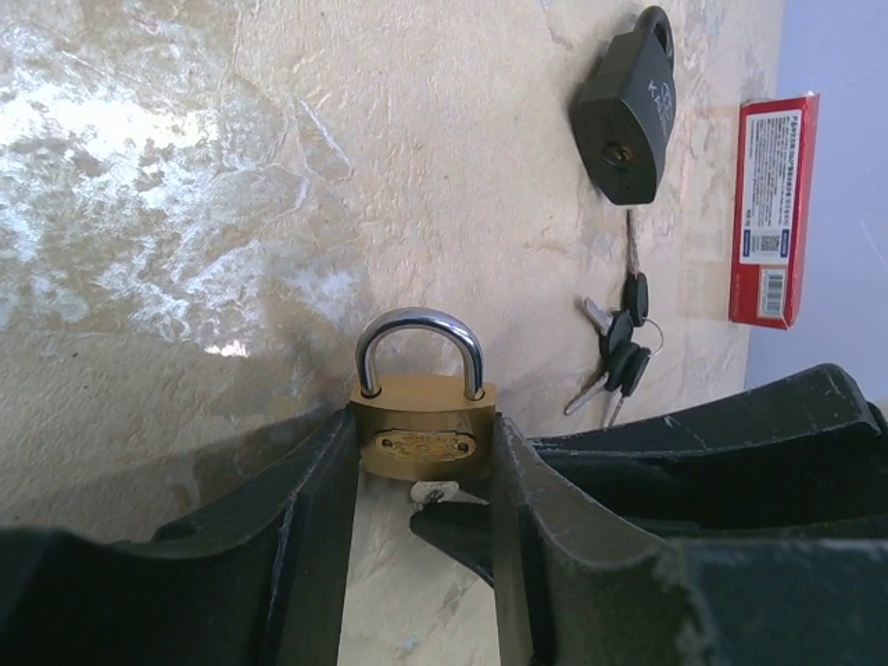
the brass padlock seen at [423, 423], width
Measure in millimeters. ~37mm
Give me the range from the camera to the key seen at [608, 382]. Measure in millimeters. ~279mm
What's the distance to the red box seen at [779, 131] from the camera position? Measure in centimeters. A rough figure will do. ~41cm
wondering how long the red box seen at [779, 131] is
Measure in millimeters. ~184mm
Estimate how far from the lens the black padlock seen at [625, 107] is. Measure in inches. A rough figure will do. ~8in
